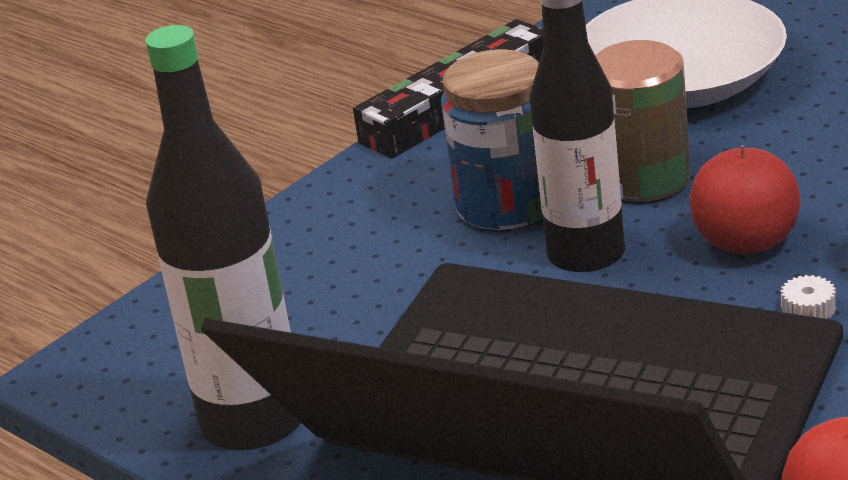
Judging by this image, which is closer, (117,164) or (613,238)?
(613,238)

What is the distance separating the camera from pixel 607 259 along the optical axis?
1.495 m

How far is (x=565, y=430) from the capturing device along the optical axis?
1170mm

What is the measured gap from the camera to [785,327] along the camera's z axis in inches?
54.64

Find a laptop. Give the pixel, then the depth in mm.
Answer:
[552, 417], 1153 mm

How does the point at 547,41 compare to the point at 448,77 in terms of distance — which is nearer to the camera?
the point at 547,41

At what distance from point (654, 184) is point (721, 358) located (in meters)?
0.224

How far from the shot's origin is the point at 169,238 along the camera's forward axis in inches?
50.43

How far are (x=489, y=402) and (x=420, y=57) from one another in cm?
220.3

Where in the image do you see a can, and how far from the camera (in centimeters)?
(648, 118), 152.0 centimeters

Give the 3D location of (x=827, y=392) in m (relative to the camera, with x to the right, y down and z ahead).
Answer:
(0.272, 0.103, 1.342)

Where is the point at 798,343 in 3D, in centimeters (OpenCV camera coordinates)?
(25.8, 7.1, 137.1)

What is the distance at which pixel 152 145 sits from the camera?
3191 millimetres

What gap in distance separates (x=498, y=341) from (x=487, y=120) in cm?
18.2

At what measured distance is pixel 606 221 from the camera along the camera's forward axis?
1.478m

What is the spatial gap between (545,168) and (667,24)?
358 millimetres

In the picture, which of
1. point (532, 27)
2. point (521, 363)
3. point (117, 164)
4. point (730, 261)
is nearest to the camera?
point (521, 363)

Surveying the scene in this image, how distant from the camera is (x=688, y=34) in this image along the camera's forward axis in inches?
69.30

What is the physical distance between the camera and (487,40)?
5.743 feet
